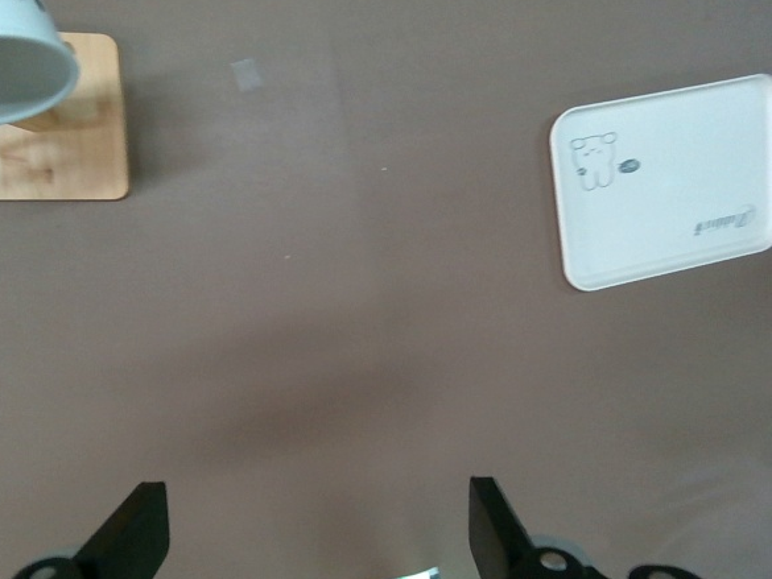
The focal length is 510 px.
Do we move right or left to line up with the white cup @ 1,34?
Left.
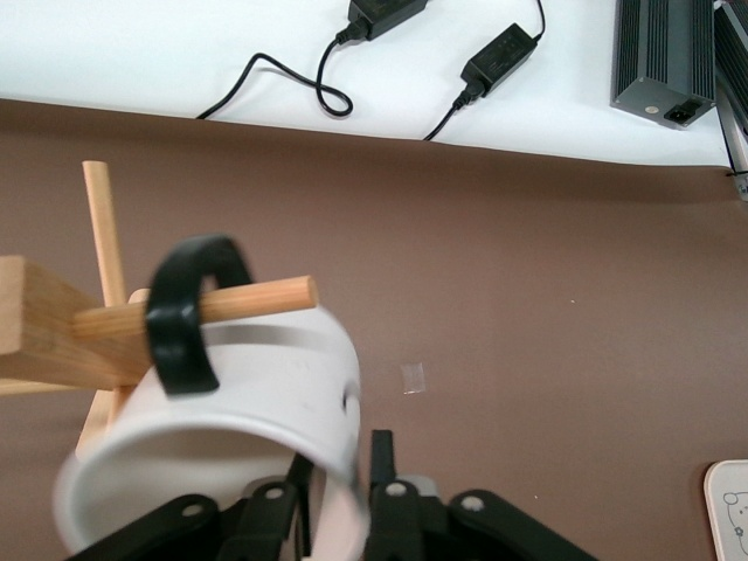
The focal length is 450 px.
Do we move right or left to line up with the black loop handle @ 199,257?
Left.
